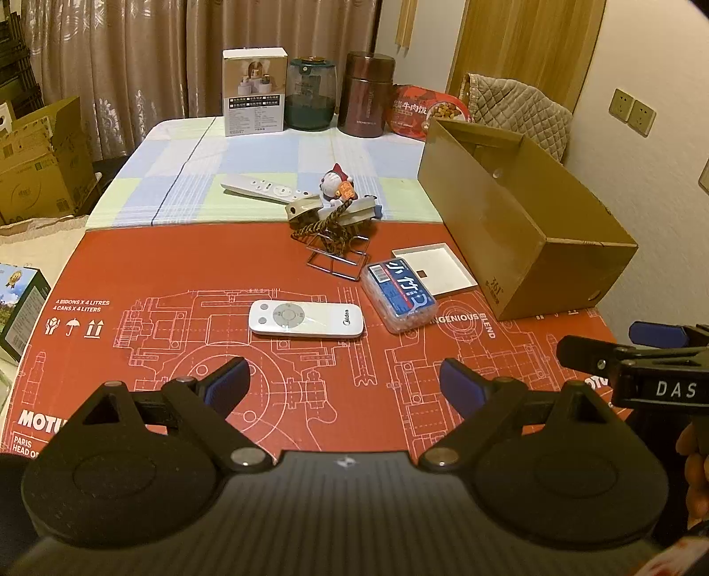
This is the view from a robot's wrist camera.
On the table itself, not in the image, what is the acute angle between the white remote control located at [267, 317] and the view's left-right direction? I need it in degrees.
3 deg.

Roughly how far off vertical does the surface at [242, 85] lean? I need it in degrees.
0 deg.

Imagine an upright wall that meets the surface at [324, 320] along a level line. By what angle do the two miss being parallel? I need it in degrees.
89 deg.

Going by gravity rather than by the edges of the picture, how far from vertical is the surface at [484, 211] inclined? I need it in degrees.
3 deg.

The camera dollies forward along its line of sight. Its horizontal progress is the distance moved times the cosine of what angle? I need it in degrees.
47 deg.

